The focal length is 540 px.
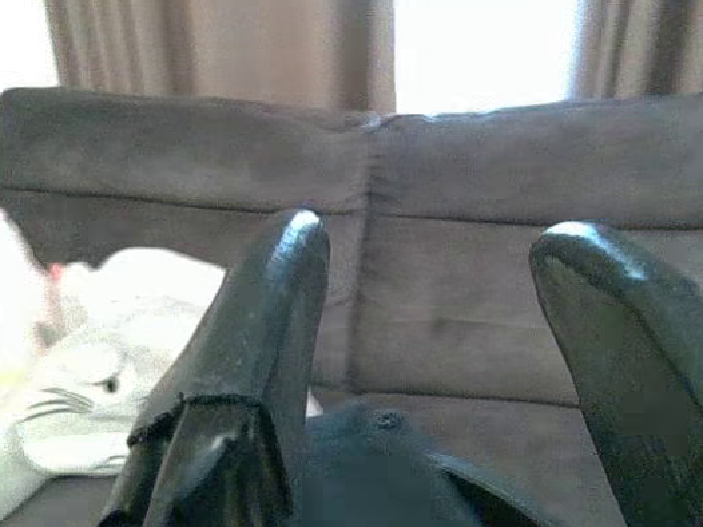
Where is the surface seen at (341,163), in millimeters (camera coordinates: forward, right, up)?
(992, -19, 182)

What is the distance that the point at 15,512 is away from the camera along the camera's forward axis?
670mm

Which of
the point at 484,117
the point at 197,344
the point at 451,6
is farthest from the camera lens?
the point at 451,6

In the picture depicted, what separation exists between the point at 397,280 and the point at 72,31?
39.87 inches

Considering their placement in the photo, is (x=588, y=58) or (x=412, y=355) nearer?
(x=412, y=355)

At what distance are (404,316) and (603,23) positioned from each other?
0.710m

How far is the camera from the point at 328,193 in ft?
3.235

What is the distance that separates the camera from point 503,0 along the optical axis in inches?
44.62

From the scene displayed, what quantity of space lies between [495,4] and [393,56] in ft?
0.765

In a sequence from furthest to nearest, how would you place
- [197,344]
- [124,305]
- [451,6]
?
[451,6]
[124,305]
[197,344]

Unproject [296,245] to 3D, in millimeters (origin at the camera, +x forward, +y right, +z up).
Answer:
(82, -8, 3)

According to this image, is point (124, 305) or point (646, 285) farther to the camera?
point (124, 305)

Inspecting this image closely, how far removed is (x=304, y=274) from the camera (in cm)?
7.6

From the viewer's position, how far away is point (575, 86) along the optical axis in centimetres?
113.1

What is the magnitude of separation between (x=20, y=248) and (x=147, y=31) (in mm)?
636

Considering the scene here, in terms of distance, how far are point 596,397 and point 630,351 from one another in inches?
0.56

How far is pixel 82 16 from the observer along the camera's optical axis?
1.277 meters

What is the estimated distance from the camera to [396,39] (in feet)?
3.864

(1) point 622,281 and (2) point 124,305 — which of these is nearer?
(1) point 622,281

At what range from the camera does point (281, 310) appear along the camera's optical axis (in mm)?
67

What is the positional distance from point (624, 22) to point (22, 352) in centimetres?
121.7

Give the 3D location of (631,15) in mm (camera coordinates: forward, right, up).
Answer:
(1057, 542, 479)

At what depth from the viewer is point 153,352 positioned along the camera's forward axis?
2.236 feet
